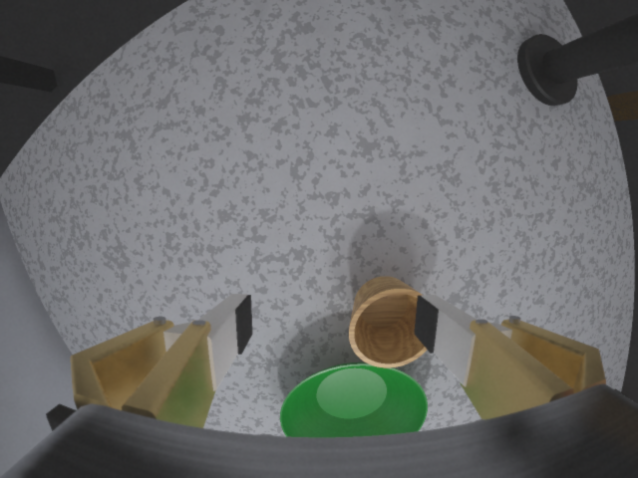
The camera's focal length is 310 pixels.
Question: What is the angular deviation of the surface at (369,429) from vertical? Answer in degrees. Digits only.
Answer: 44

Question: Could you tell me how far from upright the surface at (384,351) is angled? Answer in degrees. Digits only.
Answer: 9

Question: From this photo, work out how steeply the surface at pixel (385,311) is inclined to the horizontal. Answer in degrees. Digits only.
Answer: 0

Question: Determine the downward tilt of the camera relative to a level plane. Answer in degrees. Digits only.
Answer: 77

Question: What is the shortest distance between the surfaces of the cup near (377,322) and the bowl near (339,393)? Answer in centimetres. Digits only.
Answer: 0.7

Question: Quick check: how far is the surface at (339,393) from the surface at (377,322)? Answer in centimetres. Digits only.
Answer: 11.4

